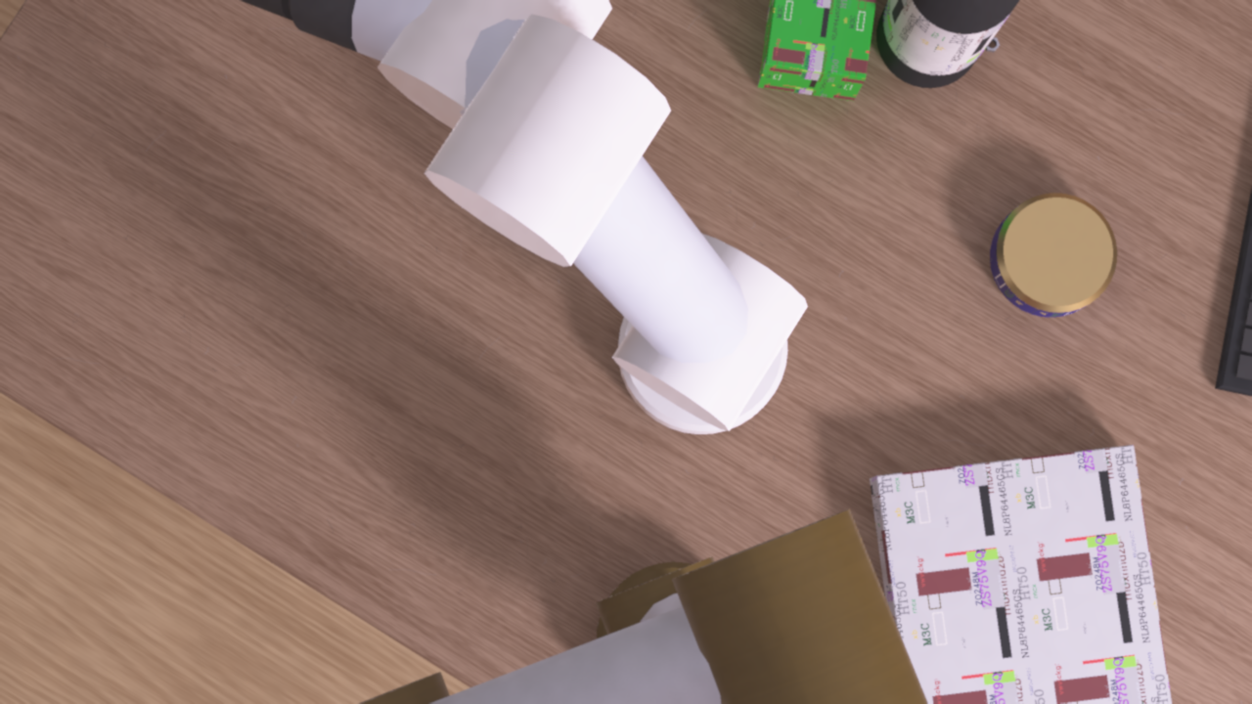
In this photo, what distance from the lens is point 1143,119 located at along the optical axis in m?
1.537

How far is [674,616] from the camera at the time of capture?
0.930 meters

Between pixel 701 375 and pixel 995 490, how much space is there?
0.252 m

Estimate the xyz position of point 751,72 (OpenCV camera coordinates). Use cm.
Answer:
(9.1, -20.1, 153.6)

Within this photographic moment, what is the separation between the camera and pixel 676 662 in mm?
911

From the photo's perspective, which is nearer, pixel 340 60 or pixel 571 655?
pixel 571 655

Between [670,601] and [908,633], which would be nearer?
[670,601]

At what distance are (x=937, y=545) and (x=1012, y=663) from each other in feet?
0.311

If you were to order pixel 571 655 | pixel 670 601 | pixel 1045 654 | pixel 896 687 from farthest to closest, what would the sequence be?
pixel 1045 654
pixel 670 601
pixel 571 655
pixel 896 687

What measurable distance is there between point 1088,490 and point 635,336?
344 mm

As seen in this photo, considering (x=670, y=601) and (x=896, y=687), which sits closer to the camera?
(x=896, y=687)

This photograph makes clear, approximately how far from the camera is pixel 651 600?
1.343 metres

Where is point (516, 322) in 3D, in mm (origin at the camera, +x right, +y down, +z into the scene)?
(-77, -21, 1513)

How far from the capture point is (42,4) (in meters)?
1.533

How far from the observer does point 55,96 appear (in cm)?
152.6

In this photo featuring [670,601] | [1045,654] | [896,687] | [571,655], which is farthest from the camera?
[1045,654]

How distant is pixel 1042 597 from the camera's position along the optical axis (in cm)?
146.0

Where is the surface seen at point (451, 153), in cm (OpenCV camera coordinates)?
(-8.8, -10.1, 107.9)

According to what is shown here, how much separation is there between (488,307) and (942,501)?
0.346 metres

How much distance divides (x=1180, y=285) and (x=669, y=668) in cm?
74.1

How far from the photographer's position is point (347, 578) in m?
1.491

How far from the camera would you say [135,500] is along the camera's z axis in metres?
2.177

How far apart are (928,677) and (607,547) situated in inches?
9.41
